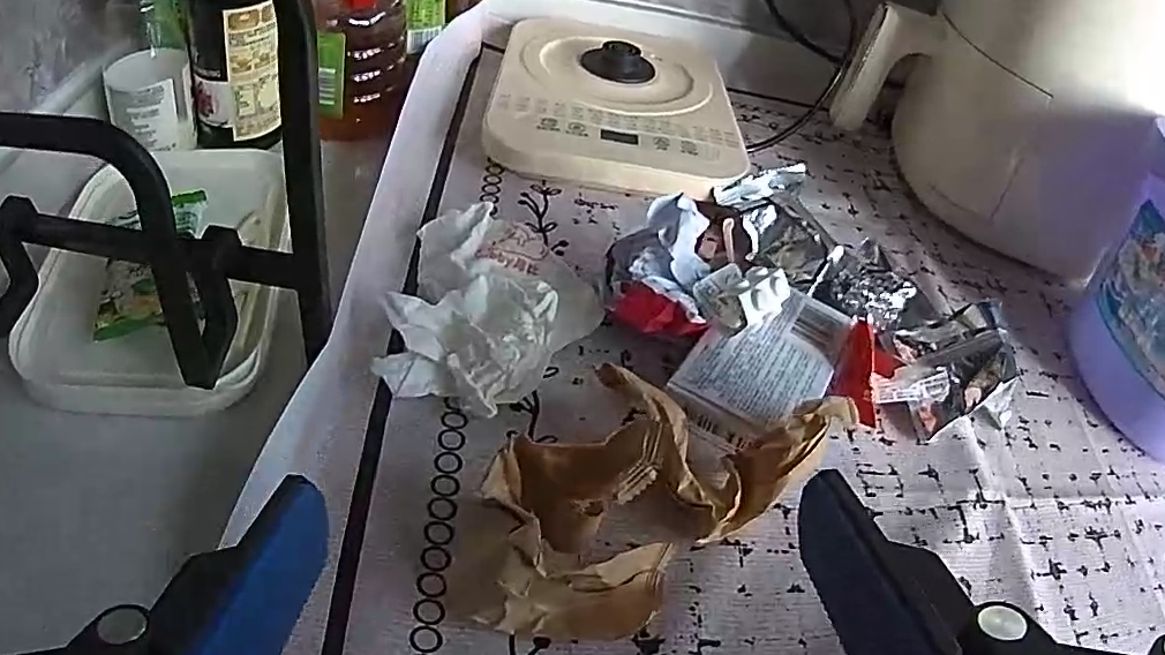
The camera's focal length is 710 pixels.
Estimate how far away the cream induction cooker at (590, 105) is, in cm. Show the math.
Actual size: about 17.1 cm
Opposite edges: (494, 87), (740, 134)
Size in pixels = sqrt((740 - 494)^2 + (134 - 87)^2) = 250 px
Depth = focal length * actual size / size in pixels = 710 * 17.1 / 250 = 48.6 cm
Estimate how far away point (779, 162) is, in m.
0.510
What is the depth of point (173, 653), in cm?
6.6
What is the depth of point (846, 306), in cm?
36.2
